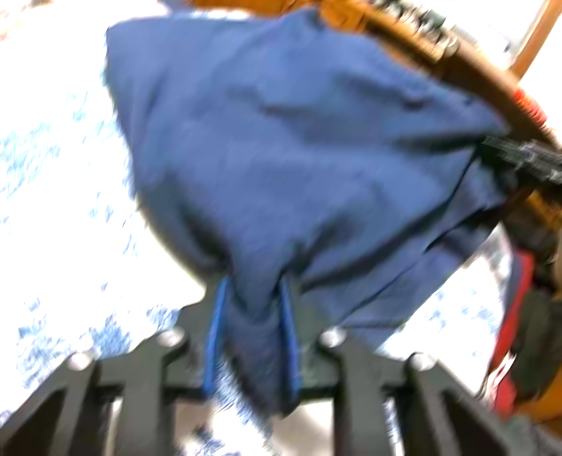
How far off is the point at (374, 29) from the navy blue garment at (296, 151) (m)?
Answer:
1.278
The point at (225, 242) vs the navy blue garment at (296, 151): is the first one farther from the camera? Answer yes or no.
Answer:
No
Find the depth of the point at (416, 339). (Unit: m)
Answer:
0.161
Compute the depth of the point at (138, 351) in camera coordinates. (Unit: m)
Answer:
0.069
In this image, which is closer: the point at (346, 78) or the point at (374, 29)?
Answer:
point at (346, 78)
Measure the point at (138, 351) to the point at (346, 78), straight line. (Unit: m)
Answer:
0.191
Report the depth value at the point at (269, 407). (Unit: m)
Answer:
0.112
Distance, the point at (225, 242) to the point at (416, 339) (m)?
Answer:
0.128
